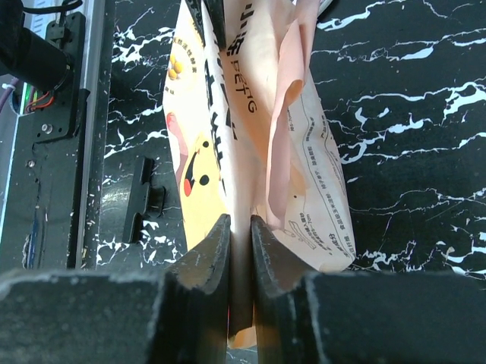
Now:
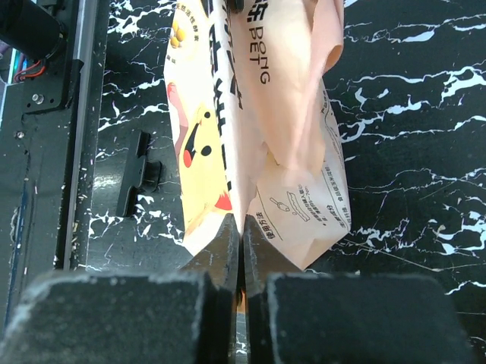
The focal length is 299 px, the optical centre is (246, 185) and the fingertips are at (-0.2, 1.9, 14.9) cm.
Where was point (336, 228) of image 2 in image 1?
[340, 257]
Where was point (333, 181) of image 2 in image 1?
[335, 208]
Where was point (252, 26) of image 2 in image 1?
[235, 59]
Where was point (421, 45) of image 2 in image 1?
[421, 62]
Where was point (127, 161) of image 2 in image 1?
[132, 187]
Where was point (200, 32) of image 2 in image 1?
[198, 64]
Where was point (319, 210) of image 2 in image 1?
[322, 240]
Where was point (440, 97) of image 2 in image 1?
[443, 114]
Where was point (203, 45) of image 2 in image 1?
[201, 77]
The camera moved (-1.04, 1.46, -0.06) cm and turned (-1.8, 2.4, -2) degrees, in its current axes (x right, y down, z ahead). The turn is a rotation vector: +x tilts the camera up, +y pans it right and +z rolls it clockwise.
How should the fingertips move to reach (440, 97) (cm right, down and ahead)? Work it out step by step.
Match in image 1: (443, 114)
Lens distortion: small
Without the rotation = (443, 114) rotated by (1.8, -2.4, 2) degrees = (429, 113)
Disparity in y = 113 - 97 = 16 px
Pixels from centre = 113 - 185 = -72 px
Depth = (focal length · move down - pixels from centre · move ahead) / disparity = (299 · 1.46 - (-72) · (-0.06)) / 16 = (436.54 - 4.32) / 16 = 432.22 / 16 = 27.0 cm
Right of the camera ≈ 17.8 cm
Down from the camera ≈ -8.1 cm
From the fingertips = (right, down, depth) - fingertips = (17.8, -8.1, 27.0) - (-0.2, 1.9, 14.9) = (18.0, -10.0, 12.1) cm
If I closed now, would that point be between the fingertips? no
